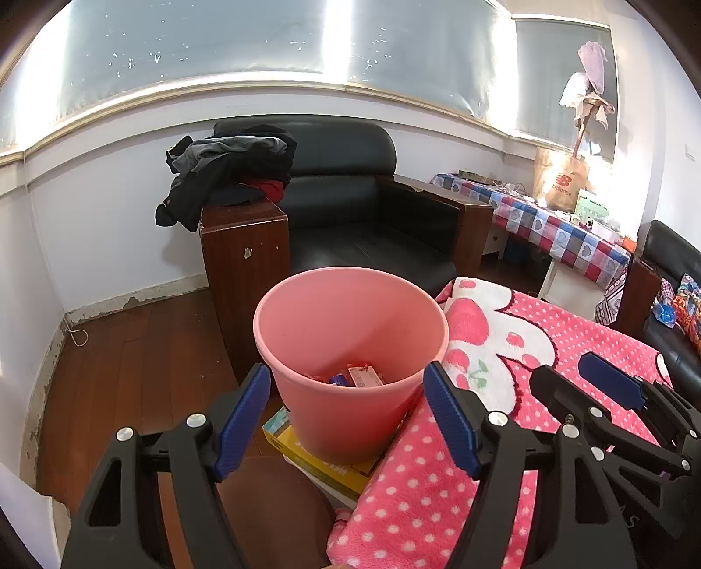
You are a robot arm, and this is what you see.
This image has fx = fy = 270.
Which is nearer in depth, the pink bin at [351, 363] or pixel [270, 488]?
Pixel [270, 488].
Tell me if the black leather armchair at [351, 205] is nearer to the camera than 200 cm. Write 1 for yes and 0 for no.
1
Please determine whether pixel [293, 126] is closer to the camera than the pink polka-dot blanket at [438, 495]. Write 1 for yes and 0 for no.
0
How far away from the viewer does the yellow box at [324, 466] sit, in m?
0.360 m.
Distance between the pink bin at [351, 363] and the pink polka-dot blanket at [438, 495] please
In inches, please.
12.4 in.
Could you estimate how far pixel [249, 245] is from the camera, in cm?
50.3 cm.
